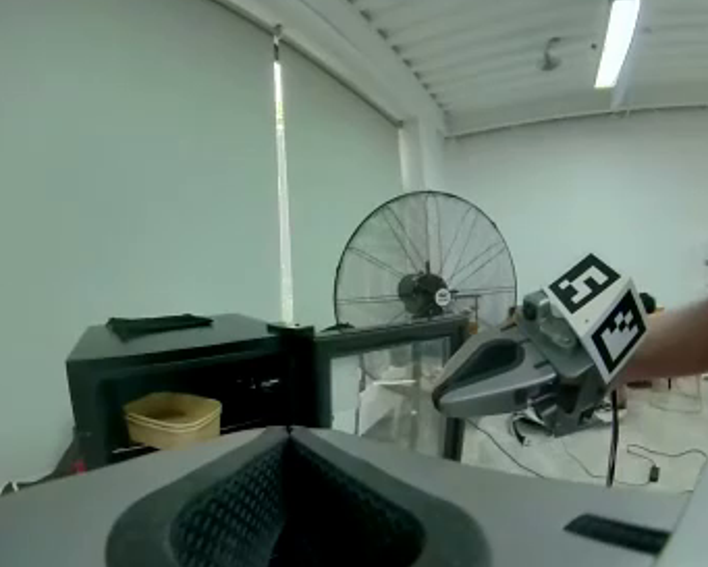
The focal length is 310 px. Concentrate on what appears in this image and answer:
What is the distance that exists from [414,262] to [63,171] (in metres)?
1.383

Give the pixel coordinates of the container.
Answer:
(173, 418)

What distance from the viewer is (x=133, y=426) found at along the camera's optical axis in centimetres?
41.2

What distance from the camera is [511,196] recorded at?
3.974m

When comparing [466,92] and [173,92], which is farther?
[466,92]

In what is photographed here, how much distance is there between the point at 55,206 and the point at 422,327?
118.4cm

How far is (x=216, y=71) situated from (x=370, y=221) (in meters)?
1.149

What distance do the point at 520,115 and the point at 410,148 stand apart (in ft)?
5.508

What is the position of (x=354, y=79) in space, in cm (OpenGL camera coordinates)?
(6.2, 174.9, -243.1)

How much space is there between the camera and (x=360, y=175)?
2545 mm

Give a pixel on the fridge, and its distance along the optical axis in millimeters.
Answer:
(175,360), 413 millimeters

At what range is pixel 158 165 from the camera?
3.535 feet

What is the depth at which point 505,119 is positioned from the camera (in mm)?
3777

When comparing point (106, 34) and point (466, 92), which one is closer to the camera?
point (106, 34)

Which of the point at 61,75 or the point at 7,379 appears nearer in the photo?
the point at 7,379

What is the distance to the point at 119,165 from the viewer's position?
3.054ft

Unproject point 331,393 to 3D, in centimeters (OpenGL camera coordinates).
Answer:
(-3.7, -19.8, -55.1)

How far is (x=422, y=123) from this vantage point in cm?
352.2

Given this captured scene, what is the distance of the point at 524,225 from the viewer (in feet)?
12.863
